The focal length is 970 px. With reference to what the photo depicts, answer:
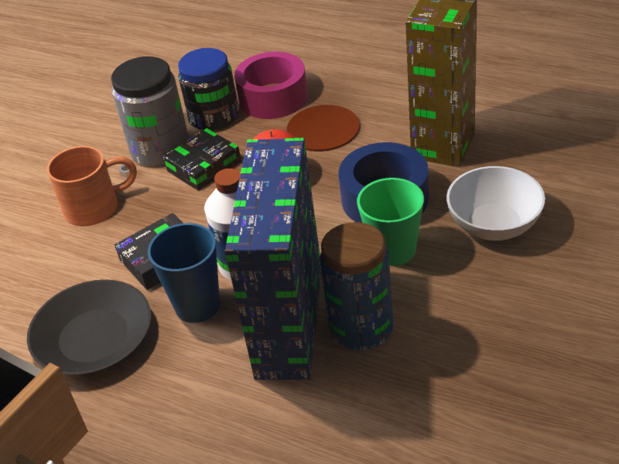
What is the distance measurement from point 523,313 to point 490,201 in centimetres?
18.6

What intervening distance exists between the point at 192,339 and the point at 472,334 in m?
0.319

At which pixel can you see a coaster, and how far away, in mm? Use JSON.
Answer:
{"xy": [324, 127], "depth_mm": 1375}

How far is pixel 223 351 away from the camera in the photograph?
1096mm

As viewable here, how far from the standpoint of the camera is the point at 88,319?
1.148m

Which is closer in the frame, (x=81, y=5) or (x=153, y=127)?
(x=153, y=127)

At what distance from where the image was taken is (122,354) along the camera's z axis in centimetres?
108.3

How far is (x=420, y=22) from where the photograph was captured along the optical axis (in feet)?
3.799

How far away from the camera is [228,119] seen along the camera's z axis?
4.567 ft

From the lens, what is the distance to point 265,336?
1.008 metres

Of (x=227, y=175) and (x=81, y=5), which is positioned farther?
(x=81, y=5)

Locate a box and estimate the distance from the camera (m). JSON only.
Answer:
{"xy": [442, 78], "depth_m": 1.199}

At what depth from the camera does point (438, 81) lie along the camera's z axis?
1205mm

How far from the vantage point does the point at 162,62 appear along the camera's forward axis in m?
1.304

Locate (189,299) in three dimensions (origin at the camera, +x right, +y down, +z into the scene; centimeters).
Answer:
(-13.7, 7.7, 109.7)

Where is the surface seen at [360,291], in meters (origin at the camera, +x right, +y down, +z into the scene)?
(0.053, 0.062, 1.005)

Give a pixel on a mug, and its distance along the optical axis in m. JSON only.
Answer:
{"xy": [89, 191], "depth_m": 1.243}

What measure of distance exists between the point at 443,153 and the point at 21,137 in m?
0.629

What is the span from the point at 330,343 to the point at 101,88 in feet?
2.142

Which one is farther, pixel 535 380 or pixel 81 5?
pixel 81 5
